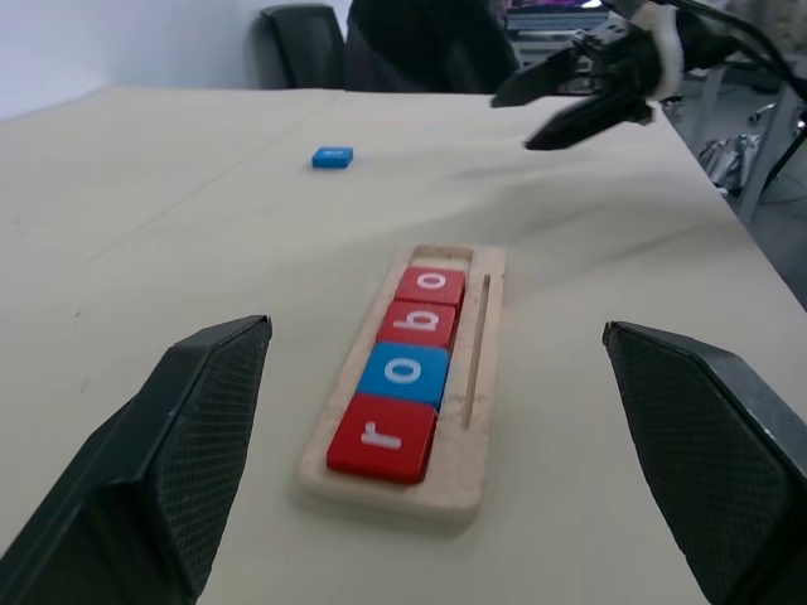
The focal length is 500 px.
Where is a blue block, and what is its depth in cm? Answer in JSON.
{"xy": [407, 372], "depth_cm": 18.3}
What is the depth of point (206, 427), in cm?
6.9
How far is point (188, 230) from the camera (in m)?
0.329
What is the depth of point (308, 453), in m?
0.161
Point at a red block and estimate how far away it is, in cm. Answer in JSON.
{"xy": [382, 440], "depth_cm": 15.6}
